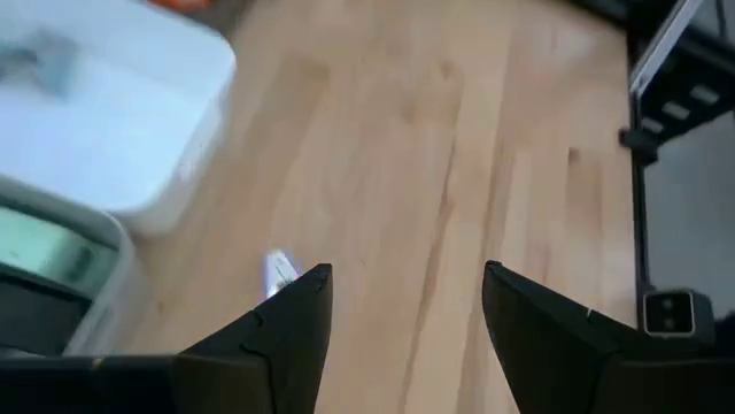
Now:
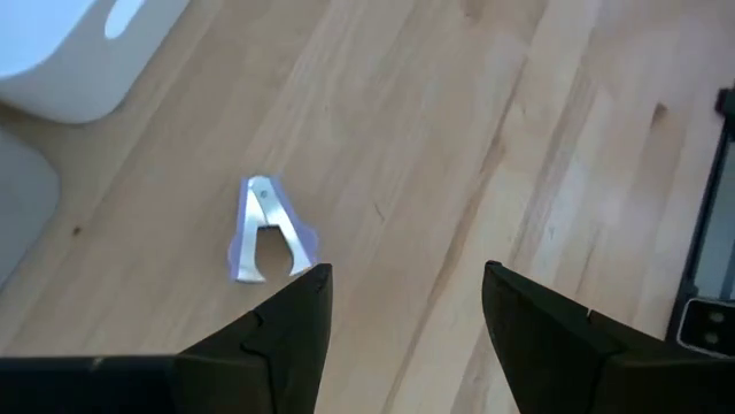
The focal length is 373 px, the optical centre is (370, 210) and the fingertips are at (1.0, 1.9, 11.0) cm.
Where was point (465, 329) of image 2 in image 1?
[453, 344]
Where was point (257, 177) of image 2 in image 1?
[275, 251]
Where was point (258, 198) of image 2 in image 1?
[277, 266]
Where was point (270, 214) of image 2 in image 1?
[286, 276]
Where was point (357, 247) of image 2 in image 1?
[353, 293]
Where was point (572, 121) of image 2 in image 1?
[501, 175]
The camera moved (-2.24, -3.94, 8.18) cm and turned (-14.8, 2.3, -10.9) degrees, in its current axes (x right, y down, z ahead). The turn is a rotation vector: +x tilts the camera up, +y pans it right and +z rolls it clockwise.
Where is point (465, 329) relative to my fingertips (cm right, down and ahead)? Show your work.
Same point in image 1: (453, 344)
Lens distortion: small
Without the rotation = (453, 344) rotated by (14.8, -2.3, 10.9) degrees = (417, 253)
Parallax in y = 253 - 329 = -76 px
Pixels from centre = 253 - 210 = 43 px
Depth = (focal length * move down - pixels from centre * move ahead) / parallax = (373 * (-3.94) - 43 * 8.18) / (-76) = (-1469.62 - 351.74) / (-76) = -1821.36 / (-76) = 24.0 cm
Right of the camera = (x - centre x) * depth / focal length = (465 - 370) * 24.0 / 373 = 6.1 cm
Down from the camera = (y - centre y) * depth / focal length = (329 - 210) * 24.0 / 373 = 7.7 cm
From the fingertips = (right, down, depth) - fingertips = (6.1, 7.7, 24.0) - (1.0, 1.9, 11.0) = (5.1, 5.8, 13.0) cm
Would the fingertips close on that exact spot? no
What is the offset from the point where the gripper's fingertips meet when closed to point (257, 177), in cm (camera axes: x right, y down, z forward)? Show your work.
Same point in image 1: (275, 251)
Lens distortion: small
Without the rotation = (275, 251) rotated by (14.8, -2.3, 10.9) degrees = (261, 134)
Parallax in y = 134 - 177 = -43 px
Pixels from centre = 134 - 210 = -76 px
Depth = (focal length * move down - pixels from centre * move ahead) / parallax = (373 * (-3.94) - (-76) * 8.18) / (-43) = (-1469.62 - (-621.68)) / (-43) = -847.94 / (-43) = 19.7 cm
Right of the camera = (x - centre x) * depth / focal length = (257 - 370) * 19.7 / 373 = -6.0 cm
Down from the camera = (y - centre y) * depth / focal length = (177 - 210) * 19.7 / 373 = -1.7 cm
From the fingertips = (right, down, depth) - fingertips = (-6.0, -1.7, 19.7) - (1.0, 1.9, 11.0) = (-7.0, -3.6, 8.7) cm
Would the fingertips close on that exact spot? no
